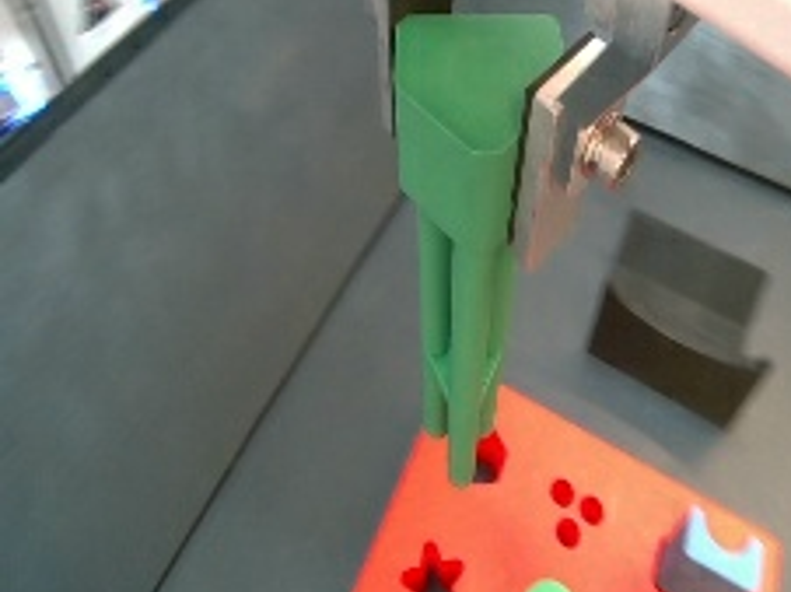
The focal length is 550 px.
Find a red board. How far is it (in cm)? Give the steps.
Pixel: (509, 534)
Endpoints: (369, 555), (778, 555)
Apparent size = 778 - 369 = 409 px
Physical size ≈ 25.6 cm
Depth = focal length * physical size / apparent size = 550 * 25.6 / 409 = 34.4 cm
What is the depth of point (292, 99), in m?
0.474
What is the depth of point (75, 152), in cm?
36.7
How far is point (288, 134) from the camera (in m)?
0.470
